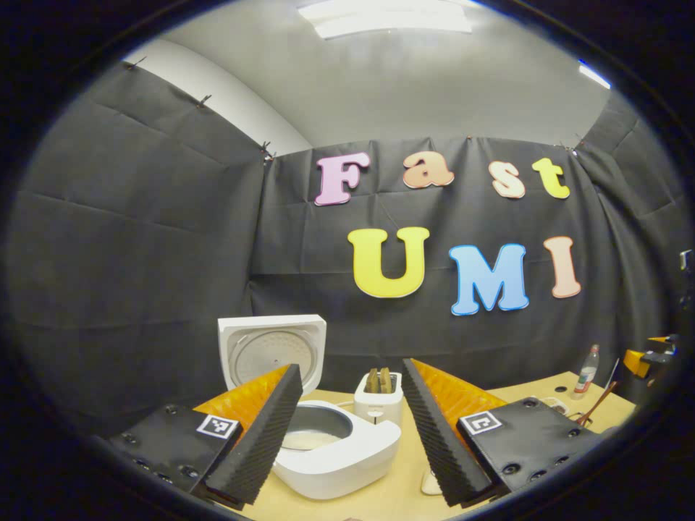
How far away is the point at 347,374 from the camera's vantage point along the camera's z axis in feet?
2.96

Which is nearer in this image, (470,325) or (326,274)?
(470,325)

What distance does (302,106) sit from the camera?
8.177 feet

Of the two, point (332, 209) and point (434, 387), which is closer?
point (434, 387)

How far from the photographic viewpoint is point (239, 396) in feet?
0.30

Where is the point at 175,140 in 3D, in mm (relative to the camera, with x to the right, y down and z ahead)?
(-784, -627, 697)

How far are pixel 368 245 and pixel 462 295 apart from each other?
1.606 ft

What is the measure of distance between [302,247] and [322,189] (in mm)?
400

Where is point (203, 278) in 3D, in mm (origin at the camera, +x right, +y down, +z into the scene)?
(-649, 88, 893)

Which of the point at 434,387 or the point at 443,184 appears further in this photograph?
the point at 443,184

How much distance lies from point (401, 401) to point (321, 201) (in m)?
1.11

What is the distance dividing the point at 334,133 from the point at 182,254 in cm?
316.1

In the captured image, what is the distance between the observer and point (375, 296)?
3.178 ft

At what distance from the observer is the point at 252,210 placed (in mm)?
1301

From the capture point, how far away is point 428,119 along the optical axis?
2.33 metres

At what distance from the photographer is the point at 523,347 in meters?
0.71

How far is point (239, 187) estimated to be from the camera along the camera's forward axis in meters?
1.20

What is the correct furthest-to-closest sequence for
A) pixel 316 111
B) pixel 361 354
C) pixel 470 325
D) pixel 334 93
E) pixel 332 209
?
pixel 316 111
pixel 334 93
pixel 332 209
pixel 361 354
pixel 470 325

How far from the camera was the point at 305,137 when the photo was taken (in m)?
3.18

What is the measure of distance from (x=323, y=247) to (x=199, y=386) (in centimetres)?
96.0

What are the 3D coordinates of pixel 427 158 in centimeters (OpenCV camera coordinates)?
(43.4, -63.3, 109.1)

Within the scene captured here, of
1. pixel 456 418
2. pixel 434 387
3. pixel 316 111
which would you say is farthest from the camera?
pixel 316 111

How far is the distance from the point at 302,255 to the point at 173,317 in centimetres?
69.9
